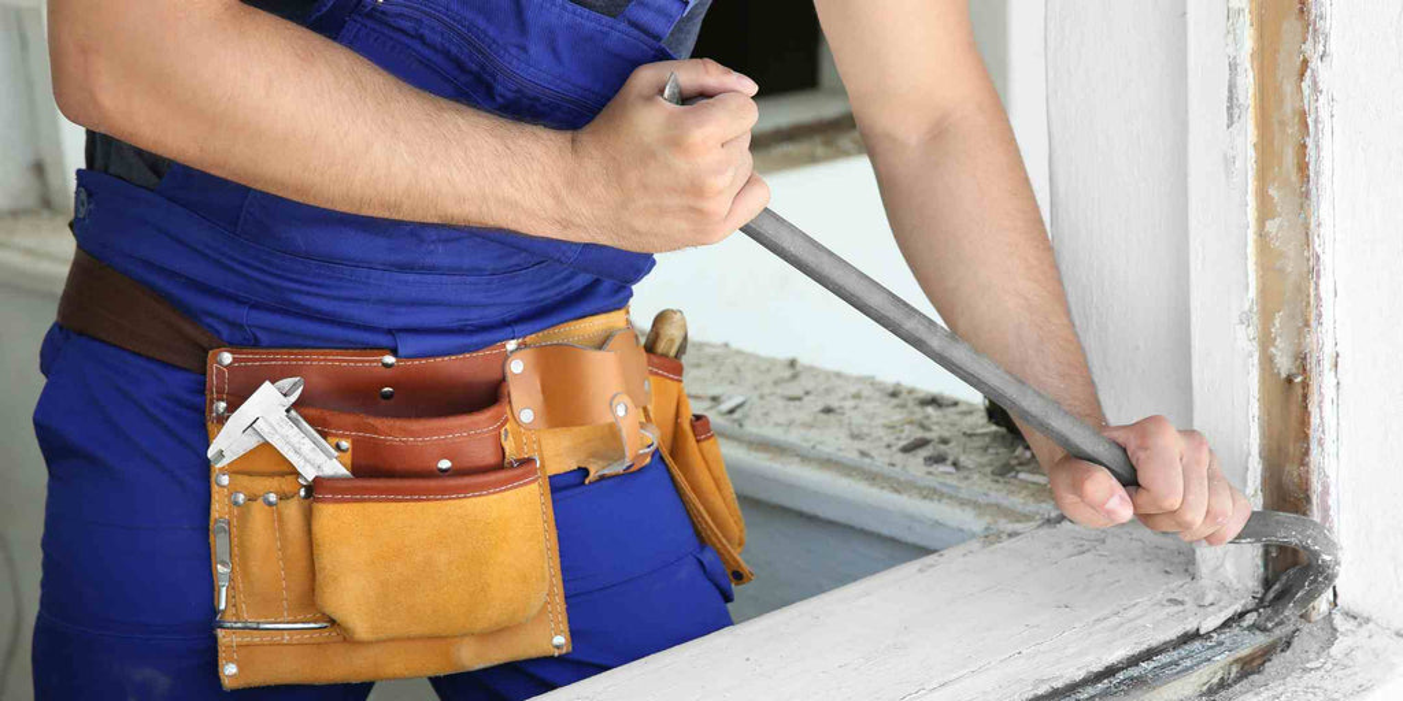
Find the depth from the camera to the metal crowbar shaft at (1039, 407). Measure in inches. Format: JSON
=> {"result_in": 54.1}
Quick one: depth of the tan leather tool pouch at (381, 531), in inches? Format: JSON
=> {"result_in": 56.3}
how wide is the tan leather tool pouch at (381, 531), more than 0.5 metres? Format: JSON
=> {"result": false}
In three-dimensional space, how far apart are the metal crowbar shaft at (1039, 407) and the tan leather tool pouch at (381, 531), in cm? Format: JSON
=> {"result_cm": 44.0}
